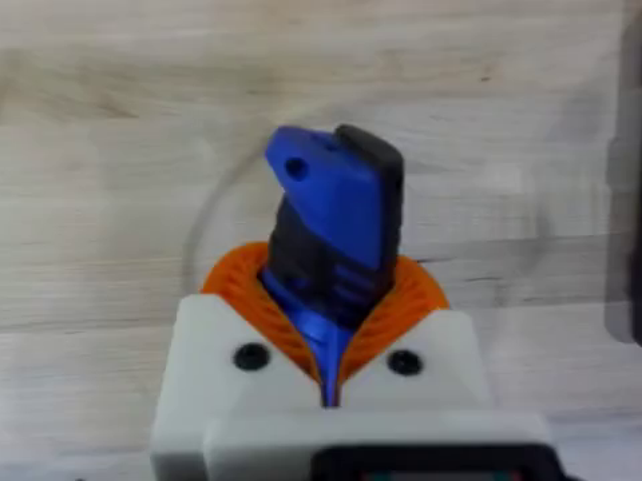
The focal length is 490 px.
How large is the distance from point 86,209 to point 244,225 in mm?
104

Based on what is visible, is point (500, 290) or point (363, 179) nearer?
point (363, 179)

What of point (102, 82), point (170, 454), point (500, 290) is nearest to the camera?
point (170, 454)

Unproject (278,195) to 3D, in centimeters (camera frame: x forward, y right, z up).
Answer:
(32.6, -2.8, 3.0)

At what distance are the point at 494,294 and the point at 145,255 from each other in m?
0.24

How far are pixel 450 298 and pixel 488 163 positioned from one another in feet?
0.31

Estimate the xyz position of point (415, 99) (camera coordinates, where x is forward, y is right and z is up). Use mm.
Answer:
(317, 61, 92)

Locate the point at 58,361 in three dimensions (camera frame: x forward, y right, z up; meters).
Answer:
(0.332, -0.179, -0.082)

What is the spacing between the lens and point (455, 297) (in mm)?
335

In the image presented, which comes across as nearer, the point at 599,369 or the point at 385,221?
the point at 385,221

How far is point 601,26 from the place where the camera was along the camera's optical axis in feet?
1.03

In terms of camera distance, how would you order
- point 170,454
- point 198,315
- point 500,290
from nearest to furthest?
point 170,454 < point 198,315 < point 500,290

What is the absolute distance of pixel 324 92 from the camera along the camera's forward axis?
0.32m

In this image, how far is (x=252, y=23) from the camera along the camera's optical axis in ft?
1.01

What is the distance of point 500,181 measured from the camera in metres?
0.33

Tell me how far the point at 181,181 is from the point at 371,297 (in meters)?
0.20

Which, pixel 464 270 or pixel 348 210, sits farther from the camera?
pixel 464 270

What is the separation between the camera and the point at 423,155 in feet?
1.06

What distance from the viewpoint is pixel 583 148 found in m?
0.33

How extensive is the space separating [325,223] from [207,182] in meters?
0.17

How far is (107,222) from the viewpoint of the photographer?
0.32 metres

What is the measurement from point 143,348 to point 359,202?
0.755 ft

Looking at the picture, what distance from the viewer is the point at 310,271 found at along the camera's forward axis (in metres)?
0.17
